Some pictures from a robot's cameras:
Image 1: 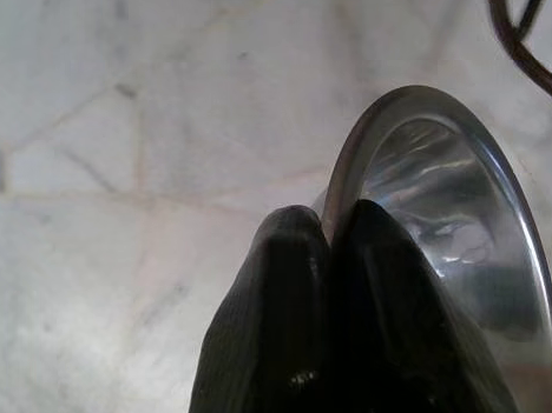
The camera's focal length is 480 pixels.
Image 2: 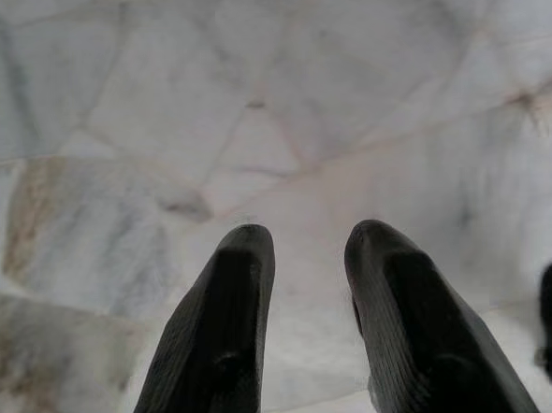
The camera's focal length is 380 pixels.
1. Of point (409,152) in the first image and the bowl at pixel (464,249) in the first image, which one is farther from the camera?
The bowl at pixel (464,249) in the first image
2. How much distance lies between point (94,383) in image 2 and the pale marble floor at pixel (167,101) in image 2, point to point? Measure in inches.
25.3 inches
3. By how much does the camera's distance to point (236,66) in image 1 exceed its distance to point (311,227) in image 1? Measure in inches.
26.4 inches
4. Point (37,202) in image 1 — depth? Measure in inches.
28.6 inches
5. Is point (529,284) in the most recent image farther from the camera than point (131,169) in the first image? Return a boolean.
False
